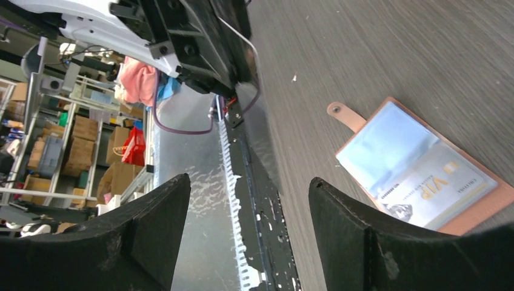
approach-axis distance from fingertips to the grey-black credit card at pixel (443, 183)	2.2 inches
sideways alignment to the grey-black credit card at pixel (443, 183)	7.5 inches right
